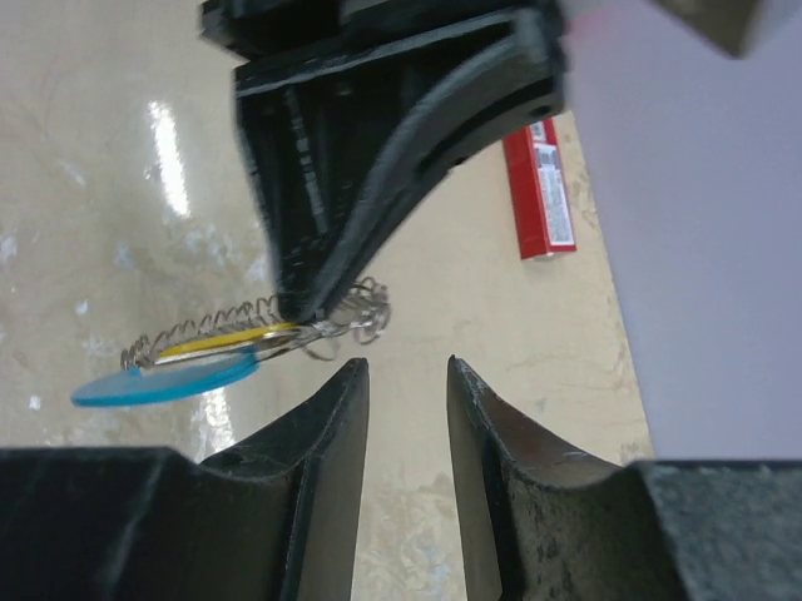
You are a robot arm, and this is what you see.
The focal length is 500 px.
The TCP must translate sideways to align with the red box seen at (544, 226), by 15 cm right.
